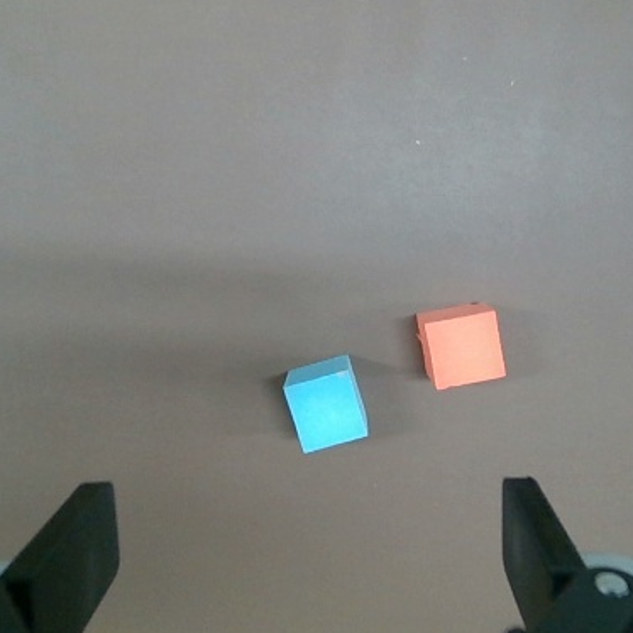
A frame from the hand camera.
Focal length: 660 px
**Can the hand, opened 2.6cm, get around the blue block at x=322, y=391? Answer in JSON.**
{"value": false}

**What is the true 3D distance from the orange block at x=461, y=335 to the blue block at x=322, y=391? Answer in cm. Answer in JSON.**
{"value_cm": 12.8}

**Tell me how far into the scene the blue block at x=322, y=391 sits, measured from the camera. Answer in cm. Answer in JSON.**
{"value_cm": 56.2}

**Give me the depth of the orange block at x=461, y=335. Answer in cm. Answer in JSON.**
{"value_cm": 55.7}

